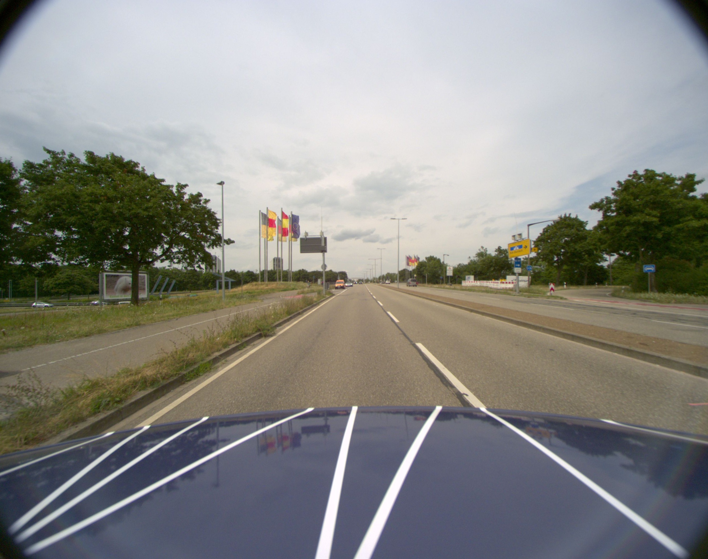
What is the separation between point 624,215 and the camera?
77.2 ft

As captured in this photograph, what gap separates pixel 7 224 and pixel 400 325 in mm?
28181

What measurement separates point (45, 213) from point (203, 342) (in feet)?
64.1

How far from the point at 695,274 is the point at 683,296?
5.35 metres

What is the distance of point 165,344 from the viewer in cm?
633

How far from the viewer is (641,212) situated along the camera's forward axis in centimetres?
2484

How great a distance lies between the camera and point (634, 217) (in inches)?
865

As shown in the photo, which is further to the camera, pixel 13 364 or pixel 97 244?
pixel 97 244

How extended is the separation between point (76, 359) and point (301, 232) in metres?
62.1

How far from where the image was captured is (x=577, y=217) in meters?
46.9

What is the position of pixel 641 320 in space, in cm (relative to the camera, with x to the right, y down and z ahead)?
(1078, 142, 935)

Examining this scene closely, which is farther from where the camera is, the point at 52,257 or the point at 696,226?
the point at 52,257

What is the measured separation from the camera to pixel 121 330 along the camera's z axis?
771cm

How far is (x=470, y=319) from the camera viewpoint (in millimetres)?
9427

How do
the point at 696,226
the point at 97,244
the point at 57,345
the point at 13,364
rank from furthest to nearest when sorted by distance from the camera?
the point at 696,226, the point at 97,244, the point at 57,345, the point at 13,364

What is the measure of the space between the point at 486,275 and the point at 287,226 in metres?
55.2

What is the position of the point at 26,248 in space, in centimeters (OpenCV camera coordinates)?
(-2413, -245, 1822)

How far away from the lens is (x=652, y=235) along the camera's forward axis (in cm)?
2220

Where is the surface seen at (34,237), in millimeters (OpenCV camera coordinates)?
(-25532, -3604, 19774)

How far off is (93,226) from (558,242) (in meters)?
61.6

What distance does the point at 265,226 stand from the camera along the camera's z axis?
6364 cm

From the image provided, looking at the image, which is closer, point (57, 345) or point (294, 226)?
point (57, 345)

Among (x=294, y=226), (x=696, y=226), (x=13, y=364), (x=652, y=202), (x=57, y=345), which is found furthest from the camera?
(x=294, y=226)
